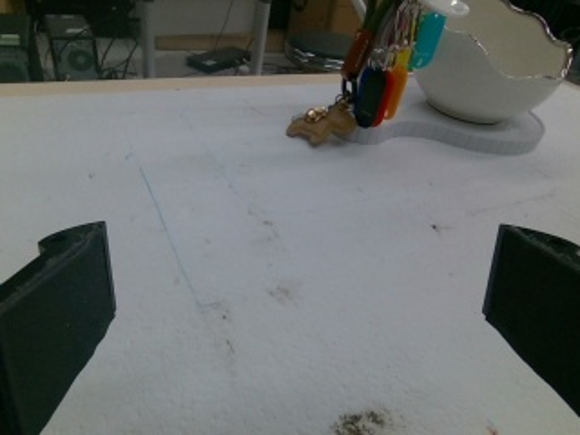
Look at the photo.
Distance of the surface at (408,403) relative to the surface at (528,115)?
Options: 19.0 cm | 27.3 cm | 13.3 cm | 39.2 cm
39.2 cm
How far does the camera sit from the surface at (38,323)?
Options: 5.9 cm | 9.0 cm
5.9 cm
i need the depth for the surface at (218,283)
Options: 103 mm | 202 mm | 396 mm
202 mm
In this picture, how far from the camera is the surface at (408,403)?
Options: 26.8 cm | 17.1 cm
17.1 cm
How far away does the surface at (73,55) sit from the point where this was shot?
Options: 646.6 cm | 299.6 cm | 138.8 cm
138.8 cm
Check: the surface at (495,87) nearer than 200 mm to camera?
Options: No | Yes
No
